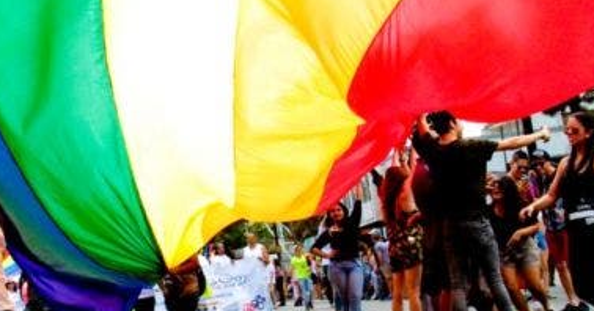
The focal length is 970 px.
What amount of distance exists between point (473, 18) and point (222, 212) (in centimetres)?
219

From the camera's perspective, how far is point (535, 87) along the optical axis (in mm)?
4762

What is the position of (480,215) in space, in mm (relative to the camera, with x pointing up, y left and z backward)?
(-510, -1514, -8401)

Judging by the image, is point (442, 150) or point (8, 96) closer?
point (8, 96)

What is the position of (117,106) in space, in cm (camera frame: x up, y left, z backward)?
(26, 94, -502)

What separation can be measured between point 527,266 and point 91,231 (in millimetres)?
6351

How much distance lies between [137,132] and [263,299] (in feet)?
48.4

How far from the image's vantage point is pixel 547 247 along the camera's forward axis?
14916mm

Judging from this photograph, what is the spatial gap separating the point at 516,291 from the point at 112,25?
7.02 m

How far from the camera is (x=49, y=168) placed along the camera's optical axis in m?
4.85

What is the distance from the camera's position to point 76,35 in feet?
14.7

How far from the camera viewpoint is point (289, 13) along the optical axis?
16.5 feet

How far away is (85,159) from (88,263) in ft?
3.85

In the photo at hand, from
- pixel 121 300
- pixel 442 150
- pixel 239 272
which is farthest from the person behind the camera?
pixel 239 272

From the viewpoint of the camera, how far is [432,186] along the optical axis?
8.51 m

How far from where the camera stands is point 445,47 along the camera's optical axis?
187 inches

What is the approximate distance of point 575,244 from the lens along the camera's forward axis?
8.19 m

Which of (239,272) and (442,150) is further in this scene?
(239,272)

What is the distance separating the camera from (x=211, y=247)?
2483 cm

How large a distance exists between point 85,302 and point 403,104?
8.60 ft

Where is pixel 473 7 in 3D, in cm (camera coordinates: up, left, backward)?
(67, -79, -455)

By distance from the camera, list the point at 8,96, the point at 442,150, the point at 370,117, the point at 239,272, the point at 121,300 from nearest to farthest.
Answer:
1. the point at 8,96
2. the point at 370,117
3. the point at 121,300
4. the point at 442,150
5. the point at 239,272
